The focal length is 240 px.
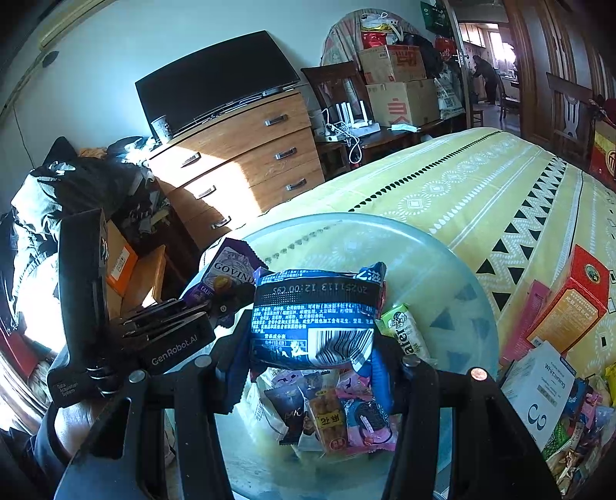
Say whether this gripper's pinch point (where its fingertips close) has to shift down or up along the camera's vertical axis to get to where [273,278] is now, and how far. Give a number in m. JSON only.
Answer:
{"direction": "up", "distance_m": 0.026}

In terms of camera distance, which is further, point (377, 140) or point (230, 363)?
point (377, 140)

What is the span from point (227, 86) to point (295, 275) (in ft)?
4.12

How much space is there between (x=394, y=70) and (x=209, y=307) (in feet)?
5.28

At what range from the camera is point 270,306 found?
0.11 meters

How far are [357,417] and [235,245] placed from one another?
19.2 centimetres

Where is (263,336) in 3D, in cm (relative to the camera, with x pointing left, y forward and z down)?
(1.9, 10.1, 3.6)

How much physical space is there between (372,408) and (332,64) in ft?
5.76

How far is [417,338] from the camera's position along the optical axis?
26.2 centimetres

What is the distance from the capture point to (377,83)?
120.5cm

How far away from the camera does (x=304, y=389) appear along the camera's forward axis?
0.774 ft

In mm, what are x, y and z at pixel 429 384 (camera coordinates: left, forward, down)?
(-39, 60, 41)

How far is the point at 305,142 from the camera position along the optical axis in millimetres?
1075

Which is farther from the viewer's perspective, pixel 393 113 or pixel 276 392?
pixel 393 113

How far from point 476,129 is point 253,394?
4.113 feet

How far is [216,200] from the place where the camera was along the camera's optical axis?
1026 mm

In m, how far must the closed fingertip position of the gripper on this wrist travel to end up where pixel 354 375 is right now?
0.14

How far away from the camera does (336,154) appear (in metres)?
1.33

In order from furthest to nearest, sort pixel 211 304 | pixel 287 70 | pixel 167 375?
pixel 287 70
pixel 211 304
pixel 167 375

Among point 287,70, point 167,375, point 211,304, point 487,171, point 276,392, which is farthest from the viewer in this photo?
point 287,70

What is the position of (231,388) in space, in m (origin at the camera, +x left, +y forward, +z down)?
(0.026, 0.070, 0.046)

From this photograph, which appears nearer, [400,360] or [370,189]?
[400,360]

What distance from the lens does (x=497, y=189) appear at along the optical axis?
457 millimetres

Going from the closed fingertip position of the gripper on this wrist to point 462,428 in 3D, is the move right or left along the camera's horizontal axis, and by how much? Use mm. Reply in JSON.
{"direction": "right", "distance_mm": 45}

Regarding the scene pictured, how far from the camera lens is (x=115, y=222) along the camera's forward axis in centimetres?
80.1

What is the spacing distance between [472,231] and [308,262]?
0.34 m

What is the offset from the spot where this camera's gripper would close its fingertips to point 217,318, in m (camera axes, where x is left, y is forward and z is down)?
(0.063, 0.022, 0.006)
